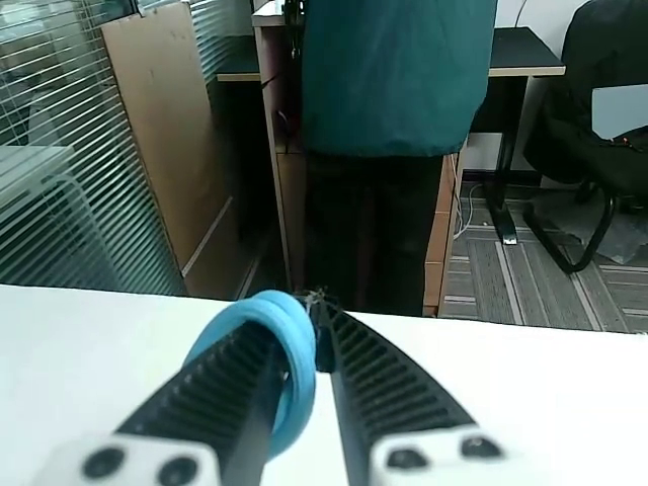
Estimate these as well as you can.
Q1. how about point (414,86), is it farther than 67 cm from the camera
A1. yes

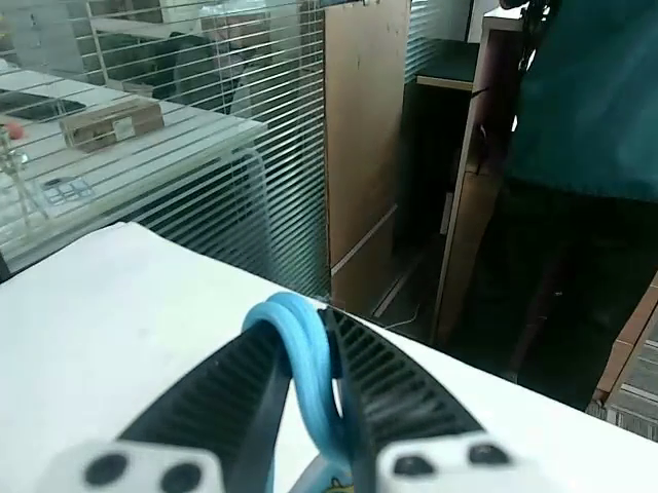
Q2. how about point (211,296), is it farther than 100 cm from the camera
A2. no

